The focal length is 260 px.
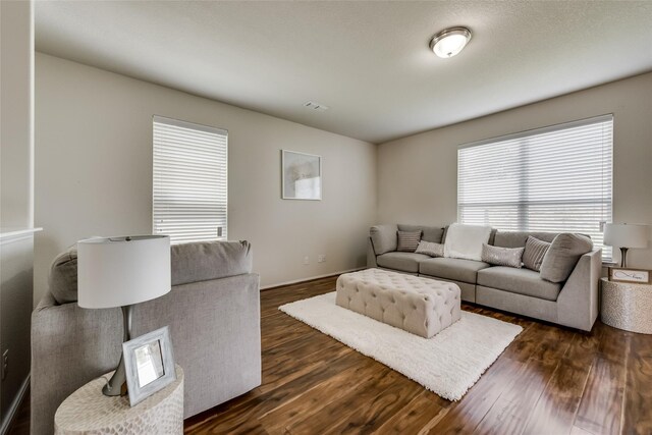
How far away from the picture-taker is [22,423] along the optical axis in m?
1.42

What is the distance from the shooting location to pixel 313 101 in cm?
349

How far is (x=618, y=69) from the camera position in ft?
8.84

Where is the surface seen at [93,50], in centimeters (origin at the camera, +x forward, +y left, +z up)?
(239, 212, 152)

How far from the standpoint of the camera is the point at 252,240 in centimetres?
384

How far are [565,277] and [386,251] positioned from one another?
234 centimetres

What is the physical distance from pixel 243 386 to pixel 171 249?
37.3 inches

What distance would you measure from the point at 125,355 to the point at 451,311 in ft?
8.57

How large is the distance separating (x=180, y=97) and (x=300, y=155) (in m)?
1.83

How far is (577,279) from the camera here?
8.18ft

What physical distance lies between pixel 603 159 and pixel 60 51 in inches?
228

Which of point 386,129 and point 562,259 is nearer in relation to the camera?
point 562,259

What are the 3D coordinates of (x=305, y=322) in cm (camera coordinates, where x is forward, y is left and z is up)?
(272, 22, -109)

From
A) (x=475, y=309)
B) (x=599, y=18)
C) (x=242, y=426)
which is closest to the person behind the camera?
(x=242, y=426)

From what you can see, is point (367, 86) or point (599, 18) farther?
point (367, 86)

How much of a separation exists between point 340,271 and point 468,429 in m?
3.64

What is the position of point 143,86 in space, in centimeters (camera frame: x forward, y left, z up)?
(297, 207, 149)

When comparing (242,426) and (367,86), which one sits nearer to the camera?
(242,426)

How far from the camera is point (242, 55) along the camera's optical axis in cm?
246

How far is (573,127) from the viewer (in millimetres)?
3246

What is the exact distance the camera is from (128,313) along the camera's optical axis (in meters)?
1.08

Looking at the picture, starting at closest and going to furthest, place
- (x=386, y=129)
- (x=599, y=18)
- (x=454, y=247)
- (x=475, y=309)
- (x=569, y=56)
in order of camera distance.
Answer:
(x=599, y=18) → (x=569, y=56) → (x=475, y=309) → (x=454, y=247) → (x=386, y=129)

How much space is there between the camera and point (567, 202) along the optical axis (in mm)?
3297
